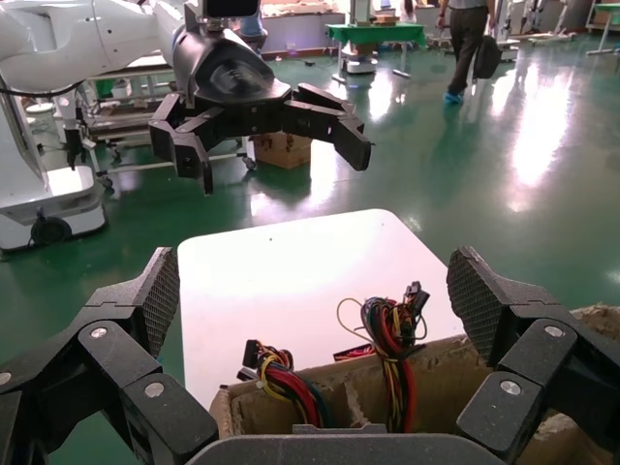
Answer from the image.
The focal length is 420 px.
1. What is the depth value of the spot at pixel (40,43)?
roughly 0.49 meters
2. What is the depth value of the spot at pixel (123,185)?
roughly 2.96 meters
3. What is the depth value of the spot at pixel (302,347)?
roughly 0.76 meters
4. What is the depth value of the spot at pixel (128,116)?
roughly 3.04 meters
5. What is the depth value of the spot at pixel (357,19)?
roughly 5.52 meters
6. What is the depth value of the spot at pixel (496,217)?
roughly 2.58 meters
